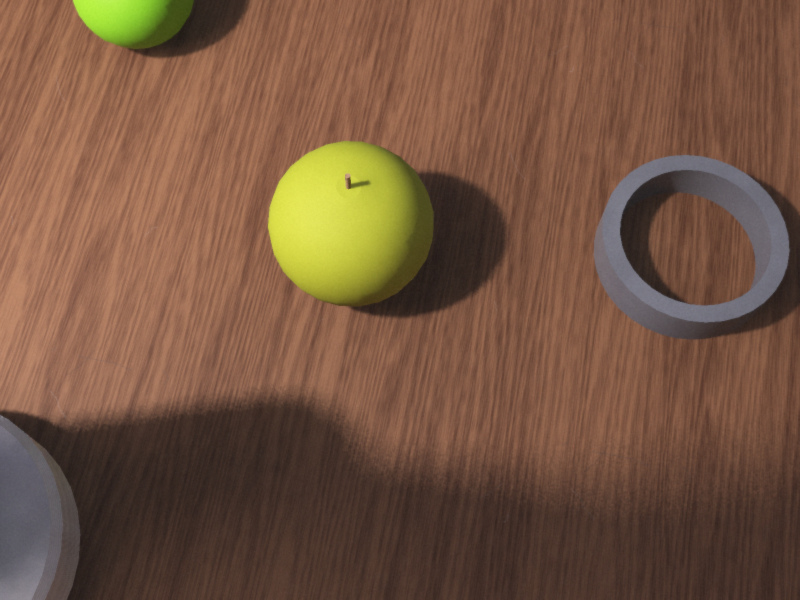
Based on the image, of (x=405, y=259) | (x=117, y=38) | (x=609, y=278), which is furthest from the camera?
(x=117, y=38)

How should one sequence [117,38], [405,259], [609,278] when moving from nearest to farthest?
[405,259]
[609,278]
[117,38]

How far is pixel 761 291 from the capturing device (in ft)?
1.626

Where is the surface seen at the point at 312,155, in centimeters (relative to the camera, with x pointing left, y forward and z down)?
(4.1, 47.6, -6.8)

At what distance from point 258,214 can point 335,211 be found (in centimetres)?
9.3

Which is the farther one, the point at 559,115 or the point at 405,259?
the point at 559,115

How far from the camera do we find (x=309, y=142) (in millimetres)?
554

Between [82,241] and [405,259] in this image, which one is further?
[82,241]

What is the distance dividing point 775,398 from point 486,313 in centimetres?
14.9

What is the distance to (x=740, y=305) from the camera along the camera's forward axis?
493mm

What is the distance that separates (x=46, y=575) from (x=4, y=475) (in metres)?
0.049

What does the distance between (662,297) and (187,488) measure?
24.7 centimetres

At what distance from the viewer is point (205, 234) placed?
1.744 ft

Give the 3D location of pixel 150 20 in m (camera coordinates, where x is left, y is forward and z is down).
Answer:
(0.133, 0.537, -0.149)

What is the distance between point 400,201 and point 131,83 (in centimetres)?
19.9

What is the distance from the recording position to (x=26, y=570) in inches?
16.94

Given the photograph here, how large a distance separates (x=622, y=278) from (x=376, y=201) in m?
0.131

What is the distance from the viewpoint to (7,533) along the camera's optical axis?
436 millimetres

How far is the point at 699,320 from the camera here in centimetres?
48.9

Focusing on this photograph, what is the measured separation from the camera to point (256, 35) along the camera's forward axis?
0.581 m

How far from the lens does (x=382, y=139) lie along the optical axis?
0.555 m

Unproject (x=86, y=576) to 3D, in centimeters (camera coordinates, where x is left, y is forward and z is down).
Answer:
(14.4, 46.3, 12.7)
